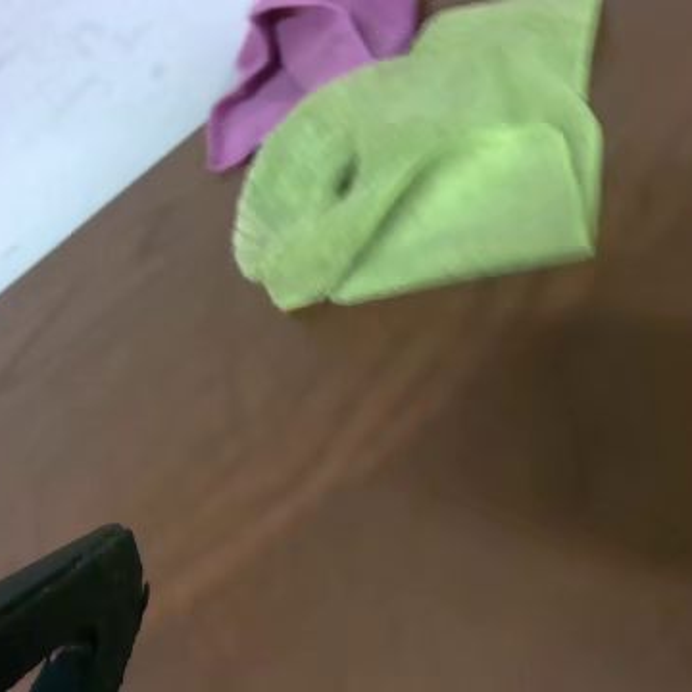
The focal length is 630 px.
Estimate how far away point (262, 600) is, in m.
0.26
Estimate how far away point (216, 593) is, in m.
0.27
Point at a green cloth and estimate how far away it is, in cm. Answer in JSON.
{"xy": [421, 185], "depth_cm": 30.4}
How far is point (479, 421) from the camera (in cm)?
25.9
